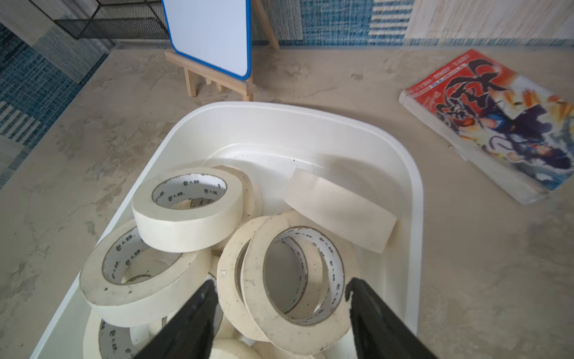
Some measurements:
Pretend the robot grabs the cream-coloured masking-tape roll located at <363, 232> and brings it to the white storage box located at <270, 138>. Does the gripper carry it left or right in the frame?

Left.

With respect to the white storage box located at <270, 138>, where is the cream-coloured masking-tape roll in depth from the camera: closer or farther?

Closer.

To get to the cream-coloured masking-tape roll, does the white storage box located at <270, 138> need to travel up or down in the frame?

Down.

